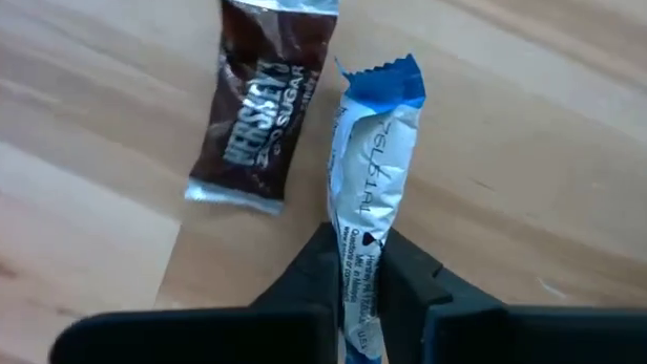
Q: What's the camera depth reading for pixel (208, 282), in m?
A: Approximately 0.128 meters.
Q: Say the depth of pixel (596, 194). Use m.
A: About 0.107 meters from the camera.
Q: What's the z-distance of the dark brown candy at (263, 107) from the camera, in m?
A: 0.101 meters.
